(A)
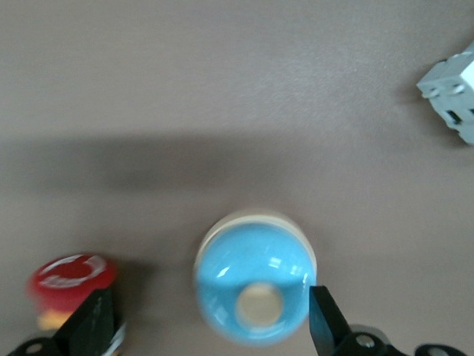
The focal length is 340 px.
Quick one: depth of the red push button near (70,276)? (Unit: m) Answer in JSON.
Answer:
{"answer_m": 0.162}
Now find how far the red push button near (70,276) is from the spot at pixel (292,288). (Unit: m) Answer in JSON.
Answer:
{"answer_m": 0.106}
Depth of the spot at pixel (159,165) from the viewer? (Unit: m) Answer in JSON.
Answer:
{"answer_m": 0.176}
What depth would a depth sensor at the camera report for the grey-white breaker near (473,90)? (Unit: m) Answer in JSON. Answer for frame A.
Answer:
{"answer_m": 0.136}
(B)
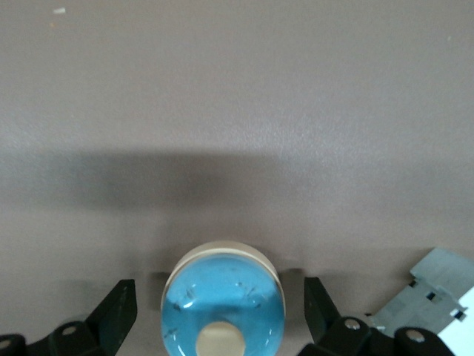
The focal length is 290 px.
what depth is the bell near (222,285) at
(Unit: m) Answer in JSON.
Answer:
{"answer_m": 0.123}
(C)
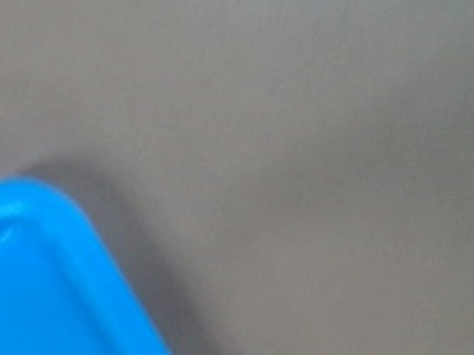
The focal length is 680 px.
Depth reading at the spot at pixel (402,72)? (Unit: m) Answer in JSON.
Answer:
{"answer_m": 0.314}
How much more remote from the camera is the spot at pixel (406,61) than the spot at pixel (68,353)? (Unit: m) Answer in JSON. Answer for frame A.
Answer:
{"answer_m": 0.055}
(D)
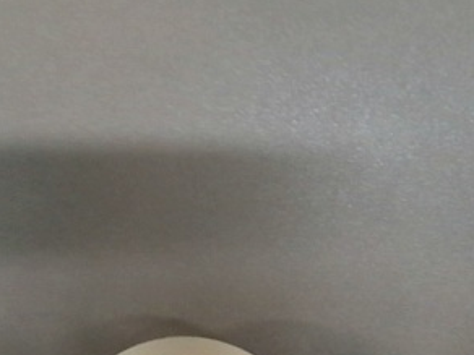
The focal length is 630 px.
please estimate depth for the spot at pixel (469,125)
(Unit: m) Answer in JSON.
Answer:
{"answer_m": 0.172}
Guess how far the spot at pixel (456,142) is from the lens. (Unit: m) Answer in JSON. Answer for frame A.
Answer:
{"answer_m": 0.173}
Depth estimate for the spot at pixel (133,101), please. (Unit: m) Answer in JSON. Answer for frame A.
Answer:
{"answer_m": 0.170}
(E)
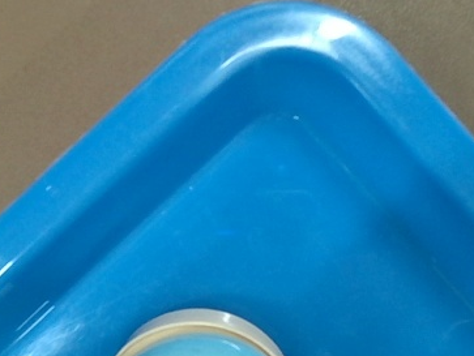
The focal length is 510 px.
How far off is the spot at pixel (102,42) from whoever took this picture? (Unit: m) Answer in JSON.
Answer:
{"answer_m": 0.167}
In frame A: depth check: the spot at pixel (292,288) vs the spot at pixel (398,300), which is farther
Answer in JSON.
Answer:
{"answer": "spot at pixel (398,300)"}
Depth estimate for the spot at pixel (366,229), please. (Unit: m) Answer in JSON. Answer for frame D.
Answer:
{"answer_m": 0.173}
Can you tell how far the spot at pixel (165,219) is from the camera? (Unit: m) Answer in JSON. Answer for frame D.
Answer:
{"answer_m": 0.172}
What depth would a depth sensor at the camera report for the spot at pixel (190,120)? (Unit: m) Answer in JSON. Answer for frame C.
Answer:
{"answer_m": 0.306}
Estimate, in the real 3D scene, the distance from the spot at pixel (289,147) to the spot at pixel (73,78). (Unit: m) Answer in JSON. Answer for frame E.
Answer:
{"answer_m": 0.073}
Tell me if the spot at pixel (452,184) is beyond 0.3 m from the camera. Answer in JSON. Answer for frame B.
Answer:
{"answer": false}
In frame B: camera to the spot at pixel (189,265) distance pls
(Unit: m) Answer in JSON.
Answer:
{"answer_m": 0.135}
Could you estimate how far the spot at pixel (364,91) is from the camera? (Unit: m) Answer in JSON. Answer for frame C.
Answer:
{"answer_m": 0.313}
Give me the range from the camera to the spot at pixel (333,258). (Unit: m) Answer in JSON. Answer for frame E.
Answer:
{"answer_m": 0.159}
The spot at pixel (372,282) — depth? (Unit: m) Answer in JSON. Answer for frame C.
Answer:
{"answer_m": 0.322}
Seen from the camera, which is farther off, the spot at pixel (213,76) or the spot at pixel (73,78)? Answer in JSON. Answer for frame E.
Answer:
{"answer": "spot at pixel (73,78)"}
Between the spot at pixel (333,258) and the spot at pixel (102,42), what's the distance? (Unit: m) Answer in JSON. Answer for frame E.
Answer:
{"answer_m": 0.101}
